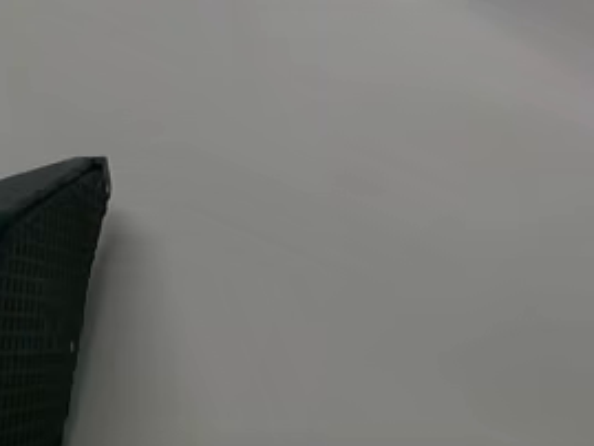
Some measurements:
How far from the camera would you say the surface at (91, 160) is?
roughly 0.098 m

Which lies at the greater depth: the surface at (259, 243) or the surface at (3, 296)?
the surface at (259, 243)

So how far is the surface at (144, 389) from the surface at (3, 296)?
roughly 0.033 m

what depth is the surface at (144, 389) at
roughly 0.103 m

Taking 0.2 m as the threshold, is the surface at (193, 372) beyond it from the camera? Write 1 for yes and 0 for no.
0

